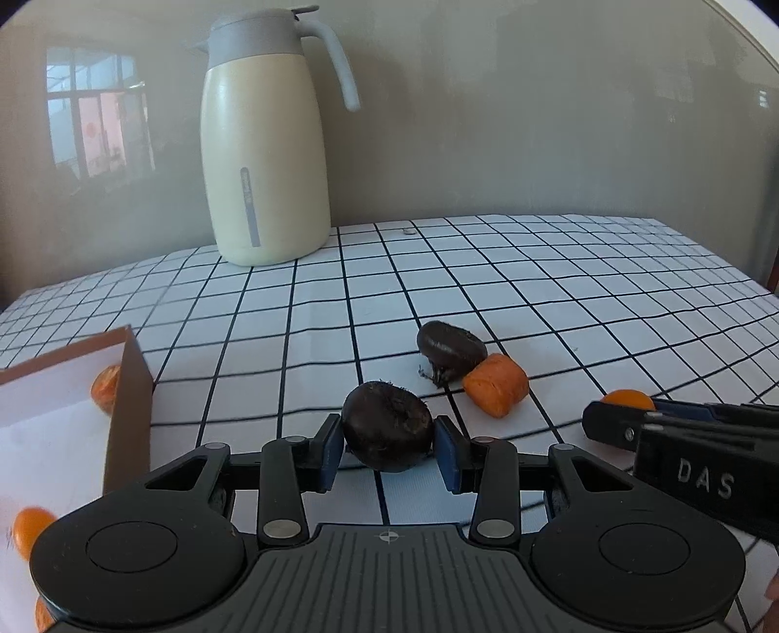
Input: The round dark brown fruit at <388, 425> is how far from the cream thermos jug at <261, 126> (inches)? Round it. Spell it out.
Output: Twelve inches.
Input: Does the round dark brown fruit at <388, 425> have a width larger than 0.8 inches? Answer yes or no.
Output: Yes.
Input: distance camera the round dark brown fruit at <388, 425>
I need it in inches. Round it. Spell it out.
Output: Five inches.
